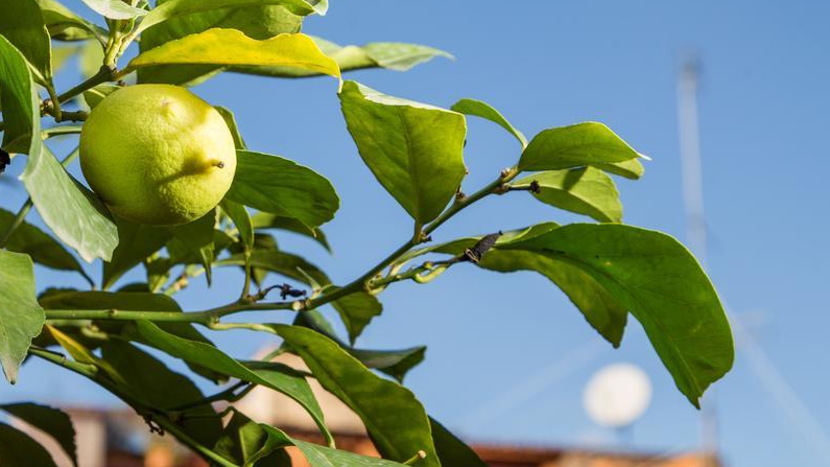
> what is distance of the leaf with yellowing edge at pixel (240, 52) to the camera
In millimeters, please. Reply in plain English.
673 millimeters.
